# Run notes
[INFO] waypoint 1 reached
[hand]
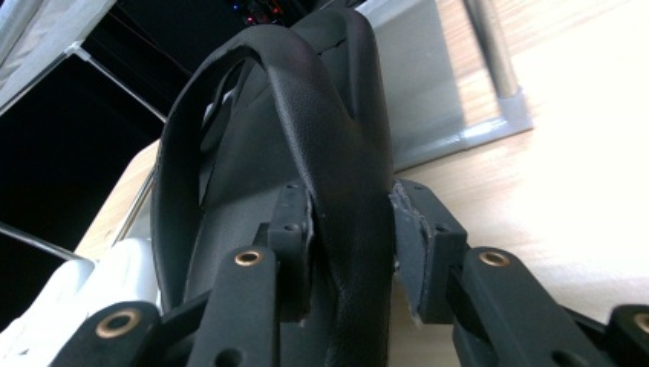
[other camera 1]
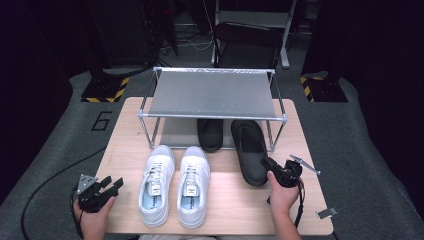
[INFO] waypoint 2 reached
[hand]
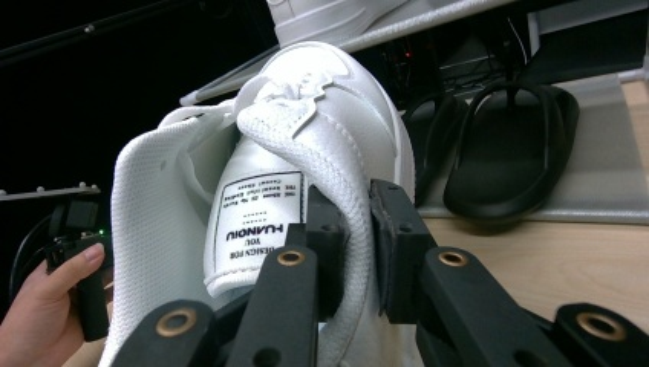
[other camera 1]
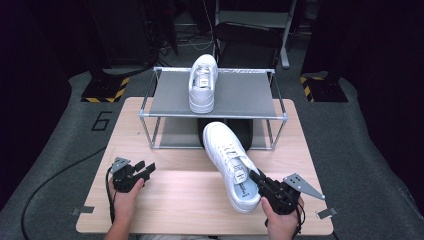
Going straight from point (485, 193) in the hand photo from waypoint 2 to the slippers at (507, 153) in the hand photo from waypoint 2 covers 0.065 metres.
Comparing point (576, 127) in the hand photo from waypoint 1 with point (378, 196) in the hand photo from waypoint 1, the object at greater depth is point (576, 127) in the hand photo from waypoint 1.
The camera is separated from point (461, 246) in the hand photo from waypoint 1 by 0.072 metres.
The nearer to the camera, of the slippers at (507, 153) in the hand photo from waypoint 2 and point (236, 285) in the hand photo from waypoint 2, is point (236, 285) in the hand photo from waypoint 2.
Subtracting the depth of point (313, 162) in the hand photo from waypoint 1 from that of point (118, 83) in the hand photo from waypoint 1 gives 0.416 metres.
